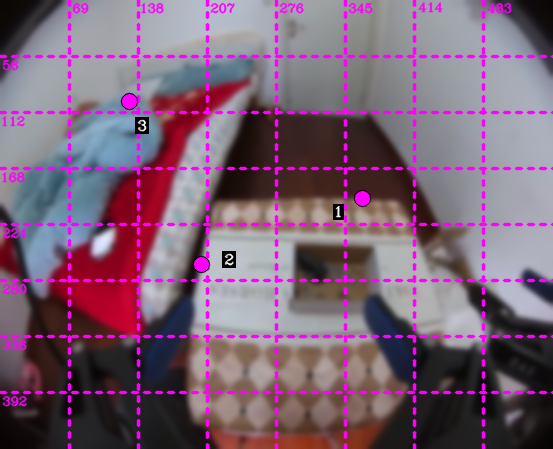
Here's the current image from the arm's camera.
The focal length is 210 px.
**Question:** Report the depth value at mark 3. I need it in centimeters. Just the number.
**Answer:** 75.4

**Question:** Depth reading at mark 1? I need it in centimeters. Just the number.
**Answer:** 123.1

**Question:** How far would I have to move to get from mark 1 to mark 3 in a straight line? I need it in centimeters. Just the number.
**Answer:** 148.4

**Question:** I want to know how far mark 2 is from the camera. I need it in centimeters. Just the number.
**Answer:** 48.2

